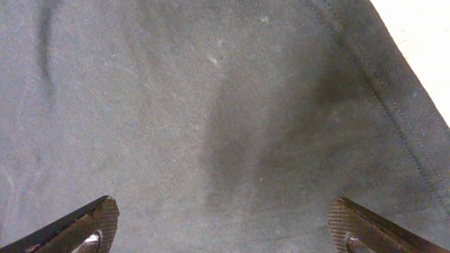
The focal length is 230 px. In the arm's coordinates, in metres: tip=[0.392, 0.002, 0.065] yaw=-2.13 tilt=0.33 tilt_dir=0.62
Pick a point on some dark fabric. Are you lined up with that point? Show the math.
Dark fabric: pixel (227, 112)
Going straight down, the gripper lands at: (254, 145)
Error right in the picture ≈ -0.021 m
Error up in the picture ≈ 0.022 m
Picture right, in the arm's axes = (cos(yaw), sin(yaw)) = (cos(-2.13), sin(-2.13)) = (-0.531, -0.848)
Picture up, in the arm's axes = (-sin(yaw), cos(yaw)) = (0.848, -0.531)
Move = error right × picture right + error up × picture up = -0.021 × (-0.531, -0.848) + 0.022 × (0.848, -0.531) = (0.030, 0.006) m
Goal = tip + move = (0.392, 0.002) + (0.030, 0.006) = (0.422, 0.008) m
Distance to move = √(0.030² + 0.006²) = 0.031 m
Lined up (within 0.02 m)? 0.031 ≥ 0.02, so no
